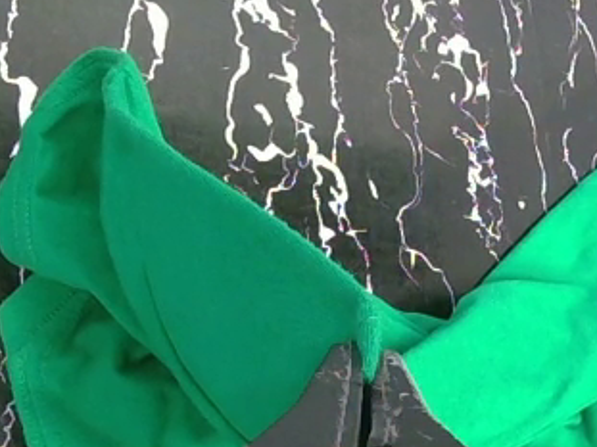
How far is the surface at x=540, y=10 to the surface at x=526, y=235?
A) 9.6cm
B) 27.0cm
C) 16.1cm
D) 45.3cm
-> C
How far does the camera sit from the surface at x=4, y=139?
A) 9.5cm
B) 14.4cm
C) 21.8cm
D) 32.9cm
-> D
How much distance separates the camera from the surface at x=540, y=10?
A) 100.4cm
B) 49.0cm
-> B
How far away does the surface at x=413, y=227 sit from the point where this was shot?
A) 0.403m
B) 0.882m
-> A
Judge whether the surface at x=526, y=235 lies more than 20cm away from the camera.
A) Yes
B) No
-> A
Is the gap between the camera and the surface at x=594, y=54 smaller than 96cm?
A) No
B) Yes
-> B
